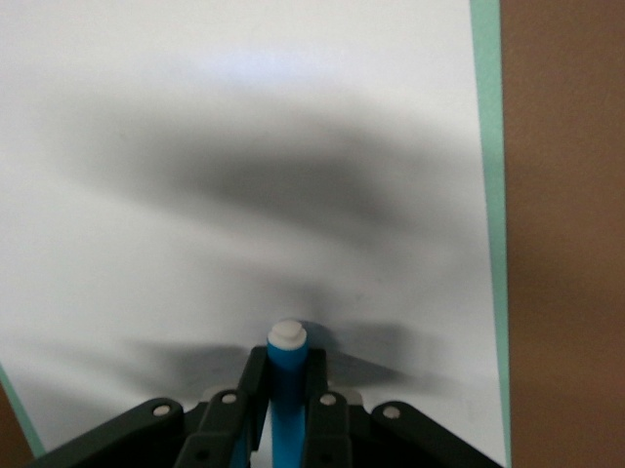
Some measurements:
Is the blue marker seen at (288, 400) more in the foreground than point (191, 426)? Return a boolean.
false

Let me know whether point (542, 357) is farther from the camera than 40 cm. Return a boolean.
false

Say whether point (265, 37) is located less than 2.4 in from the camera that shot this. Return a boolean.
false

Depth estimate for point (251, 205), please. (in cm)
14.2 cm

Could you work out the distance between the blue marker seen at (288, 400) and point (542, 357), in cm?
10.9 cm

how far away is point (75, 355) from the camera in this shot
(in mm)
161 mm

